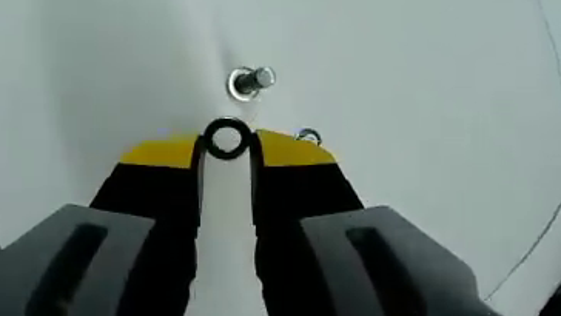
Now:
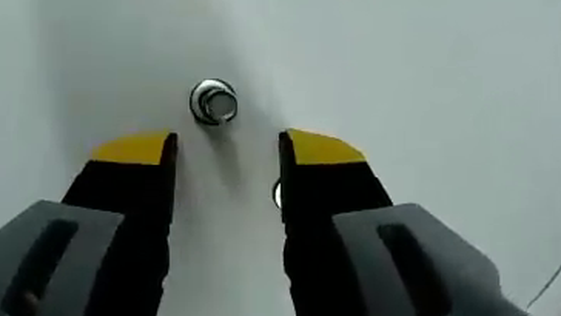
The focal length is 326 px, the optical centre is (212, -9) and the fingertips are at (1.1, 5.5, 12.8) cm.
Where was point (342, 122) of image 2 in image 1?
[331, 123]
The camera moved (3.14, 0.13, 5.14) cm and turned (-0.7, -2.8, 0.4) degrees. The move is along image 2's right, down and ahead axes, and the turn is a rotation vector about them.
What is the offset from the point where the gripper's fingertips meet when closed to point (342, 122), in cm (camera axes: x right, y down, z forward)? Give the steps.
Same point in image 1: (331, 123)
Lens distortion: too large to triangulate
Estimated depth ≈ 13.5 cm
Right of the camera ≈ 6.1 cm
Down from the camera ≈ 6.1 cm
From the fingertips = (right, down, depth) − fingertips = (6.1, 6.1, 13.5) − (1.1, 5.5, 12.8) = (5.0, 0.6, 0.7) cm
Would closing now pinch that exact spot? maybe
